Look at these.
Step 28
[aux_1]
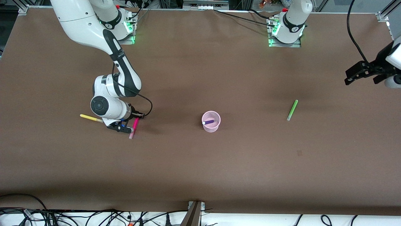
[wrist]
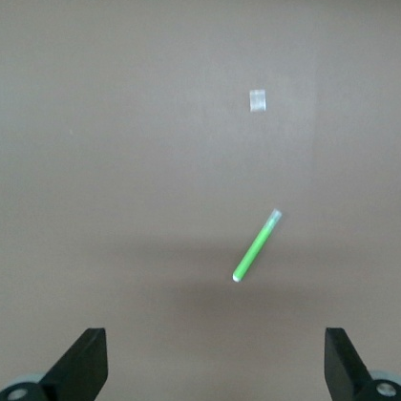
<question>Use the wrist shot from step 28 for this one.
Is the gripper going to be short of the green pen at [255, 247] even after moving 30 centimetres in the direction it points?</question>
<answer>Yes.</answer>
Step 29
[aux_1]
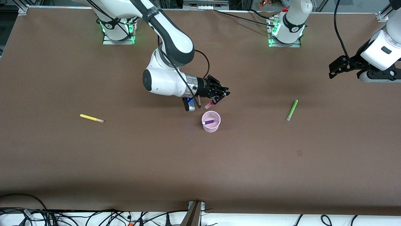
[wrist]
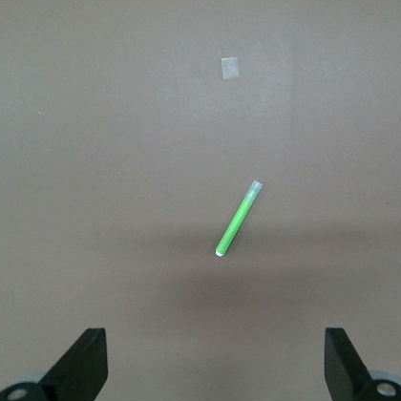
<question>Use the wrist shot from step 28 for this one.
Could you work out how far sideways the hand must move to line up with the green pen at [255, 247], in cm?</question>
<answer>3.5 to the right</answer>
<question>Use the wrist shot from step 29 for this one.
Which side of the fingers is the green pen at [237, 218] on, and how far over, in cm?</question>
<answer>0.6 to the right</answer>
